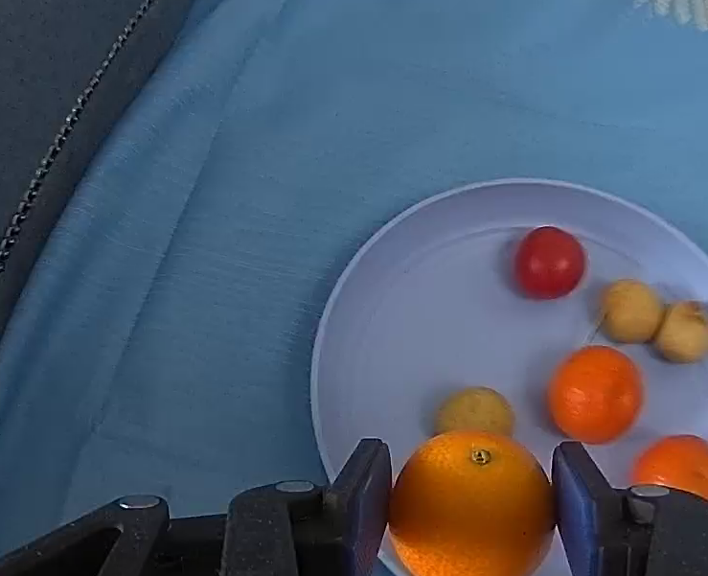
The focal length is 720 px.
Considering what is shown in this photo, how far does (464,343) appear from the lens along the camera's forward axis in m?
0.284

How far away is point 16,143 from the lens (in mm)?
259

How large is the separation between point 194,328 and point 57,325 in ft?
0.194

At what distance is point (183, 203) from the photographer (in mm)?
315

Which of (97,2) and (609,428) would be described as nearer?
(609,428)

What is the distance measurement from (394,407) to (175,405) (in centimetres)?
8.6

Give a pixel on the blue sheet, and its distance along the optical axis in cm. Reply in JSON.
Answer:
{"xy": [591, 77], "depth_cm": 36.2}

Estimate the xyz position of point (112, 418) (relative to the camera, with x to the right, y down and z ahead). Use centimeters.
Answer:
(-9.7, 5.0, 26.8)

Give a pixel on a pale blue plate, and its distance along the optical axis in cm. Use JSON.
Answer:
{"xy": [380, 316], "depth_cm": 28.0}

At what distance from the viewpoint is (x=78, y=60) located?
0.290m

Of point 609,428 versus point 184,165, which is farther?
point 184,165

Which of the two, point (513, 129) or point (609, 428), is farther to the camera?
point (513, 129)

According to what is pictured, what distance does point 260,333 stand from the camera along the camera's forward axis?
0.947 ft

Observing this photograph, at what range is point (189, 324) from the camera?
0.289 meters

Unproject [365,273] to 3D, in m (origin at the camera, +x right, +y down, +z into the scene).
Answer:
(0.004, -0.006, 0.278)

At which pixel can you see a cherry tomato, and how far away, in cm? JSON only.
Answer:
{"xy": [550, 263], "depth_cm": 28.6}

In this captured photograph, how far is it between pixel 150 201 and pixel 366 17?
155 mm

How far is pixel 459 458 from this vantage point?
0.130 meters

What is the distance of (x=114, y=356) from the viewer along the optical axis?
0.918 ft

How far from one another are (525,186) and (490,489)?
0.199 meters
